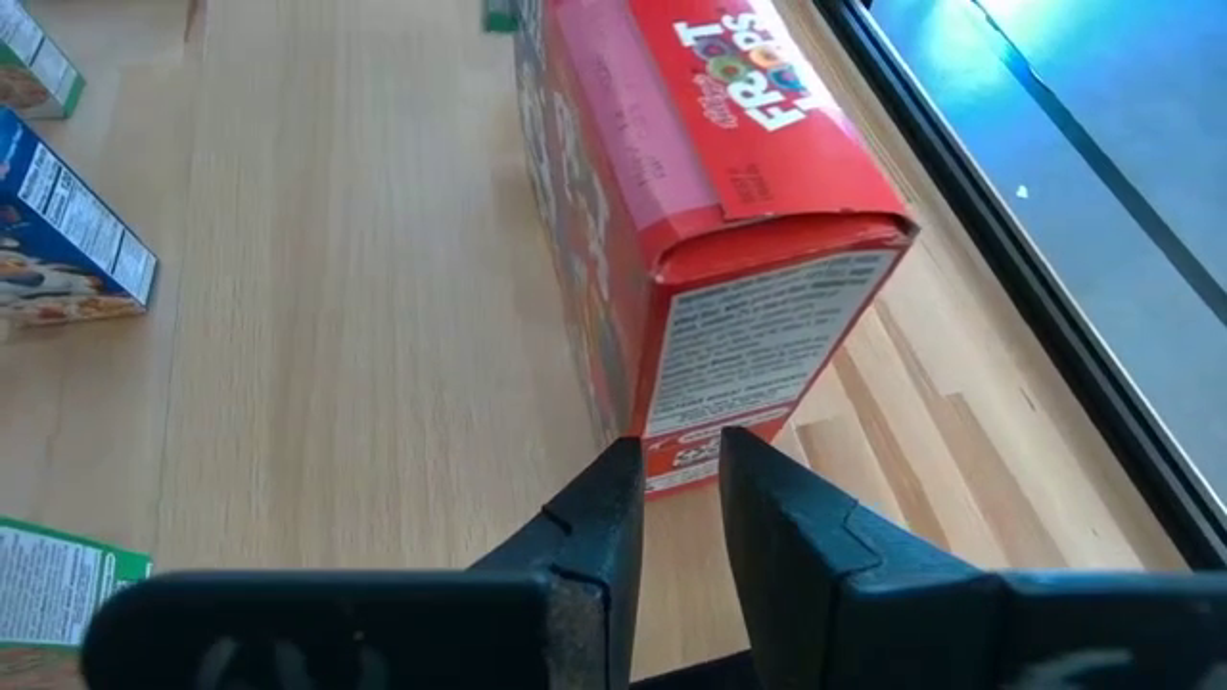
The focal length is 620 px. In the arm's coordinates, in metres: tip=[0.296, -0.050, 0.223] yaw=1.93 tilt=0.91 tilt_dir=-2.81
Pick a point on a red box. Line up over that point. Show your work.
Red box: at (710, 213)
Going straight down, the gripper lands at: (650, 564)
Error right in the image ≈ -0.001 m
Error up in the image ≈ 0.018 m
Image right, in the arm's axes = (cos(yaw), sin(yaw)) = (cos(1.93), sin(1.93)) = (-0.352, 0.936)
Image up, in the arm's axes = (-sin(yaw), cos(yaw)) = (-0.936, -0.352)
Move = error right × image right + error up × image up = -0.001 × (-0.352, 0.936) + 0.018 × (-0.936, -0.352) = (-0.016, -0.007) m
New position = tip + move = (0.296, -0.050) + (-0.016, -0.007) = (0.280, -0.057) m
Length of the move = √((-0.016)² + (-0.007)²) = 0.017 m
Lined up to begin with (within 0.02 m)? 0.017 < 0.02, so yes
